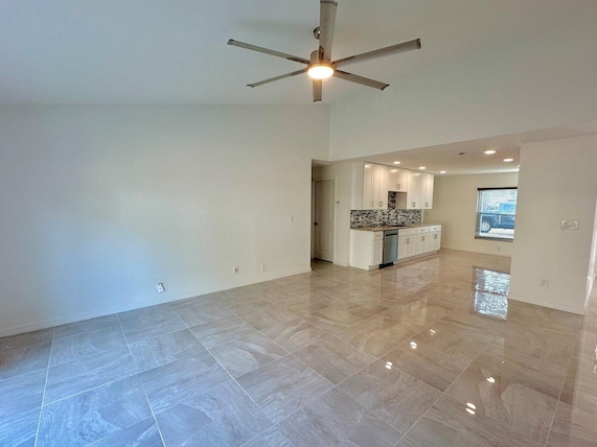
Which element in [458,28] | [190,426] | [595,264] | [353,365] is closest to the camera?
[190,426]

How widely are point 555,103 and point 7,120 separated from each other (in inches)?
239

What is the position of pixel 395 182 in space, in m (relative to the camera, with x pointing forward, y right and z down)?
(6.74, 2.52, -1.05)

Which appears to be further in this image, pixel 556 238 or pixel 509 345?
pixel 556 238

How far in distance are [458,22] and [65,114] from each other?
14.9 ft

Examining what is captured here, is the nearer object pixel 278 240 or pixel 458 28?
pixel 458 28

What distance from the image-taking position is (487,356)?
2.50 m

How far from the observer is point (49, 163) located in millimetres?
3155

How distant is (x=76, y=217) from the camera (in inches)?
131

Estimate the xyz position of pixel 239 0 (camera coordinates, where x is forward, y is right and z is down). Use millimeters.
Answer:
(2026, -442, -1688)

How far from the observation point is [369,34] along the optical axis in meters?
2.79

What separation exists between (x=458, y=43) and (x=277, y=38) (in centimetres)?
223

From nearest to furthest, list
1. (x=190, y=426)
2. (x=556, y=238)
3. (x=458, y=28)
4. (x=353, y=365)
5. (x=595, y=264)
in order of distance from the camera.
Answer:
(x=190, y=426), (x=353, y=365), (x=458, y=28), (x=556, y=238), (x=595, y=264)

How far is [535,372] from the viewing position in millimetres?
2263

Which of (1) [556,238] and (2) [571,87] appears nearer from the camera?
(2) [571,87]

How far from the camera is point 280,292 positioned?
14.3 feet

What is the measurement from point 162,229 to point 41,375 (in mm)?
2013

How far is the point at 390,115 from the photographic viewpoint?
4.48 meters

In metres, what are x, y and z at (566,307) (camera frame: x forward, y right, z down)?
(3.53, 3.70, 1.17)

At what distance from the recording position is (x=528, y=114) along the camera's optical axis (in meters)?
3.09

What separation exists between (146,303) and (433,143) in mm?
4875

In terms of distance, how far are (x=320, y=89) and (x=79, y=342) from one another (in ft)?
12.3

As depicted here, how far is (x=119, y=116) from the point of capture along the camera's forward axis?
11.5 ft
